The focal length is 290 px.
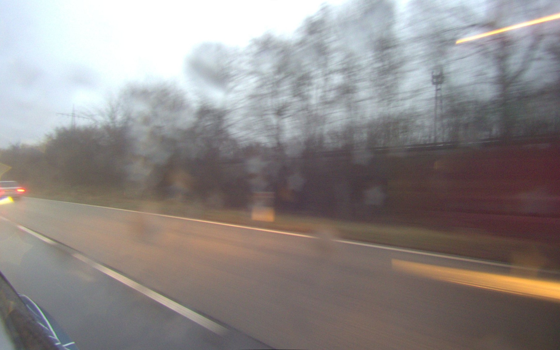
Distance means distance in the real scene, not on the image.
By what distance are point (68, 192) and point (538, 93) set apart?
1411 inches

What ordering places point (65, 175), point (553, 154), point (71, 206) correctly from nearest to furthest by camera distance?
point (553, 154), point (71, 206), point (65, 175)

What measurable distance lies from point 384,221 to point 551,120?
5965 mm

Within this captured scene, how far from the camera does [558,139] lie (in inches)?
359

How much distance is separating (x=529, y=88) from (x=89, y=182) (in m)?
34.8

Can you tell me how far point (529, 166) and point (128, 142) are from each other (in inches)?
1081

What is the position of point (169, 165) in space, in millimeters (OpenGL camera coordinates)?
(-8668, 654, -23866)

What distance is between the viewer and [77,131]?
32.5m

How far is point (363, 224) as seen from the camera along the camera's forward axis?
10.2m

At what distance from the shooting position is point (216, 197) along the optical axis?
18.1 m

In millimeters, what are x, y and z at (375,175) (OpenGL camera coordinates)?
(4136, -64, -12026)

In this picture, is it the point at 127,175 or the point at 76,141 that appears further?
the point at 76,141

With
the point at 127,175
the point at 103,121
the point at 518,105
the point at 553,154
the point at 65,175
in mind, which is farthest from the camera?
the point at 65,175

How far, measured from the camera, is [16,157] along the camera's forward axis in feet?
173

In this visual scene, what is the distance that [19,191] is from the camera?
20885mm

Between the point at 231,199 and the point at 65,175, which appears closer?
the point at 231,199

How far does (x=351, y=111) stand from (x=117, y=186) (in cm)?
2270

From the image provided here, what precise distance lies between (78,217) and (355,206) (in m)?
11.3

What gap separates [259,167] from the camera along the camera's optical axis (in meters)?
15.7

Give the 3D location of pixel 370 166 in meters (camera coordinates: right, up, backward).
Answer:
(3.94, 0.31, -12.12)

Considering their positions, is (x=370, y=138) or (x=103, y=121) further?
(x=103, y=121)

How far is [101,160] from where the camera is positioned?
29.6 m

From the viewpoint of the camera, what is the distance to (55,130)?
33.0 m
